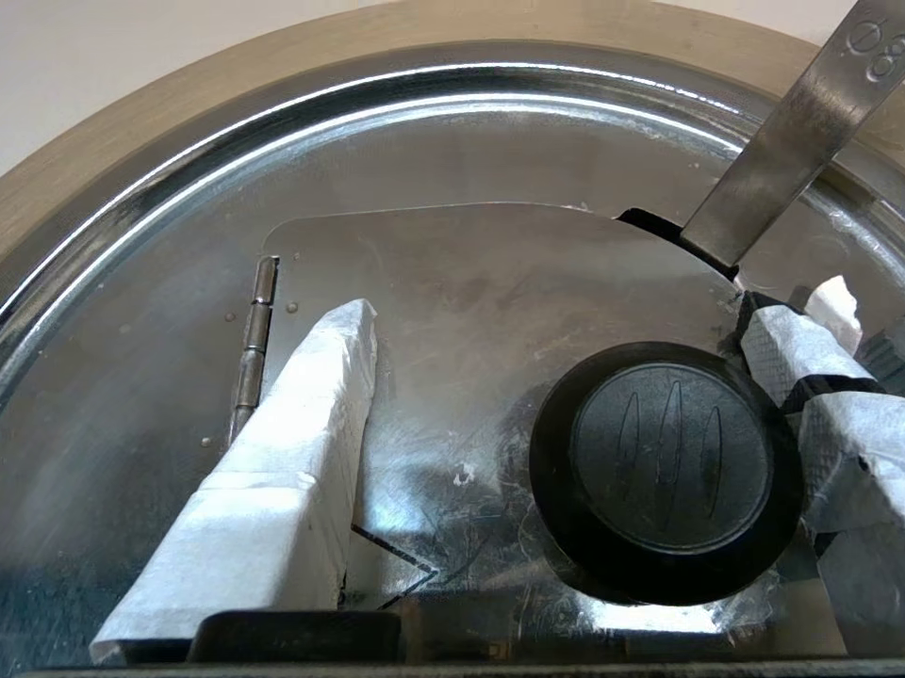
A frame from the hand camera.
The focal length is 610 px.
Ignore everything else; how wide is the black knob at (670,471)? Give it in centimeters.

4.1 cm

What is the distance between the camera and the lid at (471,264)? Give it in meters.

0.129 m

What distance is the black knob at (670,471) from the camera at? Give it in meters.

0.090 m

